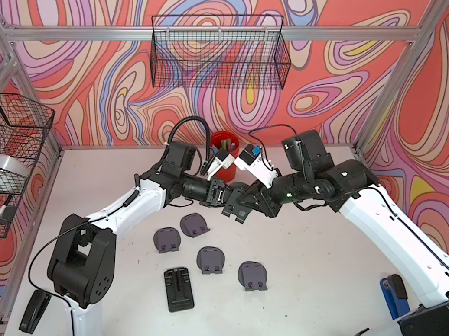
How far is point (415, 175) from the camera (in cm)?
95.4
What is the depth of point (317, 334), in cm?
81.4
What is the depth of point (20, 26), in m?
0.901
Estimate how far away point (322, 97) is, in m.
1.117
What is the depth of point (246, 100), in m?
1.118
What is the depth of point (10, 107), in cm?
96.1
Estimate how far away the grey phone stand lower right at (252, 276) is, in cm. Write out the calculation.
True size: about 8.9 cm
Endpoints: (236, 276), (268, 276)
Size in pixels = 268 - 236 = 32 px
Focal length: about 320 px
Depth = focal length * true size / size in pixels = 320 * 8.9 / 32 = 89.0 cm
